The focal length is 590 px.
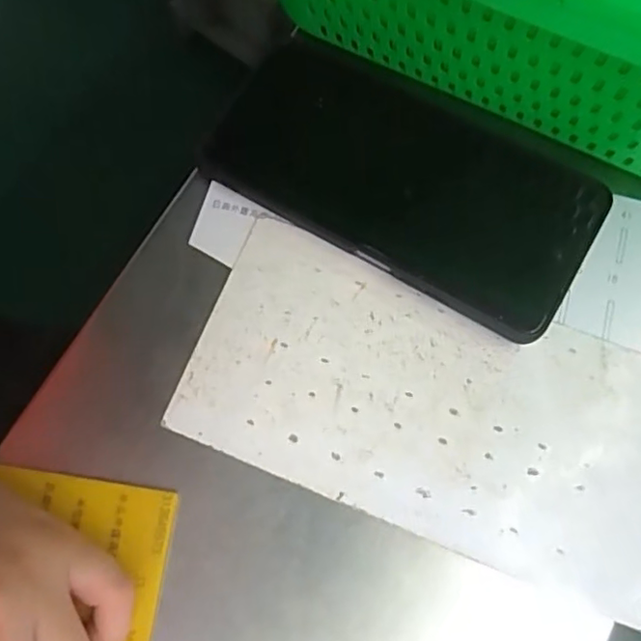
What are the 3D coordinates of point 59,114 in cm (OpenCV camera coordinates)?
(-76.0, -59.9, 172.0)

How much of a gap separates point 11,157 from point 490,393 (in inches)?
75.46

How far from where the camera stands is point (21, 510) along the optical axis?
0.691 feet

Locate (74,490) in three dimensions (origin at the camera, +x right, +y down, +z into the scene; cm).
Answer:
(-9.6, 6.6, 23.0)

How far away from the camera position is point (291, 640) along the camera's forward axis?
0.716 ft

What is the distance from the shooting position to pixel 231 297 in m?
0.251

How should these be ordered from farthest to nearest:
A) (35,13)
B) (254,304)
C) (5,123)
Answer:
(5,123), (35,13), (254,304)

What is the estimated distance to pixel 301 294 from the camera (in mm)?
248

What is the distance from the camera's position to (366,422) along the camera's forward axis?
234mm

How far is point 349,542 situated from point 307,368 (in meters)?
0.068

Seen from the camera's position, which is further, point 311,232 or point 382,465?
point 311,232

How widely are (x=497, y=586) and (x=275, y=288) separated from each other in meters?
0.143

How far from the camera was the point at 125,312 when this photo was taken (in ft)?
0.818

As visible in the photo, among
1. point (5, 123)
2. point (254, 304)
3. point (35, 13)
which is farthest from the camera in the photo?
point (5, 123)

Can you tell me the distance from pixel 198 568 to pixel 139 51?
62.64 inches

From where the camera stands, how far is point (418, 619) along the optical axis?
0.709ft

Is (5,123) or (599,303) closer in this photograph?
(599,303)

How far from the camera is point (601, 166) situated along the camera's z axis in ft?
0.835

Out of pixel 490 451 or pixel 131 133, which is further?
pixel 131 133

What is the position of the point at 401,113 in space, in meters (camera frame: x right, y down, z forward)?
(0.037, -0.095, 0.272)

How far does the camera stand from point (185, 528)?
228 mm

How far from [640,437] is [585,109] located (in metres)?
0.127

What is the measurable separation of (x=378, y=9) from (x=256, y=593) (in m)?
0.228
